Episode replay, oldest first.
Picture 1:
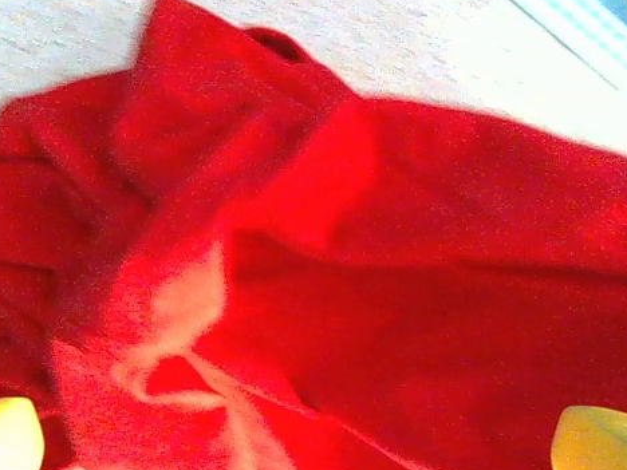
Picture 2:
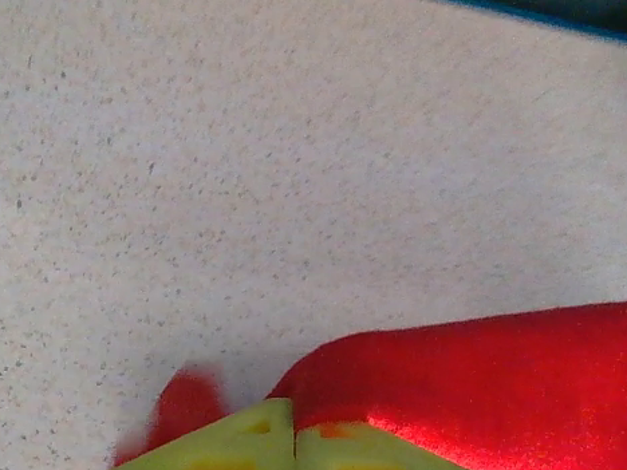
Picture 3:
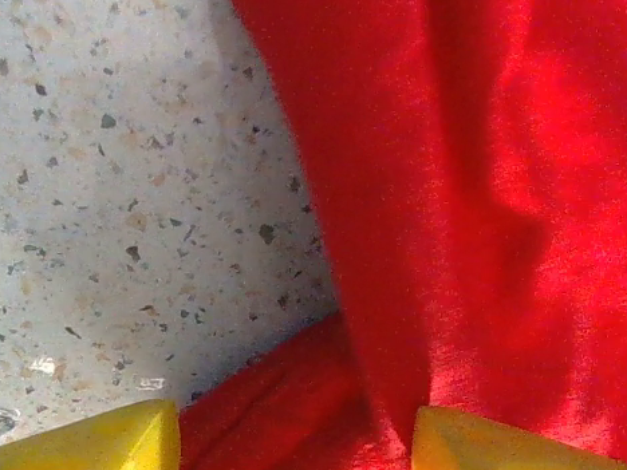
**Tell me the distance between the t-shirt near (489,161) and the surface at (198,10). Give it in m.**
0.066

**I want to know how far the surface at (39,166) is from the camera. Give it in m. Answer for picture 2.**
0.364

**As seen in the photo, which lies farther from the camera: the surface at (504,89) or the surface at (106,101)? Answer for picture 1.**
surface at (504,89)

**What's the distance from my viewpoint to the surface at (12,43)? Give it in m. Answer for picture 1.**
0.279

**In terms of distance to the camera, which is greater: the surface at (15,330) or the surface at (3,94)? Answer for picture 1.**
surface at (3,94)

